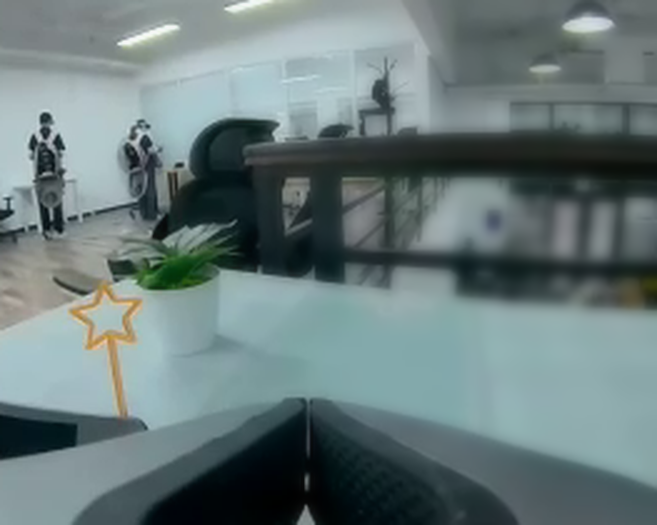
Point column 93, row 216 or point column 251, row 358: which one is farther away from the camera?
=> Point column 93, row 216
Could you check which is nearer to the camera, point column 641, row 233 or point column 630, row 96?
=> Point column 630, row 96
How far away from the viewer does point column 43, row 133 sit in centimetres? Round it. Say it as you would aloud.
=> Four hundred thirty-three centimetres
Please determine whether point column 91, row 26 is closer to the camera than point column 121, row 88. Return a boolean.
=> True
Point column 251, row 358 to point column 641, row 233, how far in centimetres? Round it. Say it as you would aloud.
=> Eight hundred twenty-eight centimetres
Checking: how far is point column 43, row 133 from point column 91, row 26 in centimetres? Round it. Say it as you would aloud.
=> One hundred ninety-nine centimetres
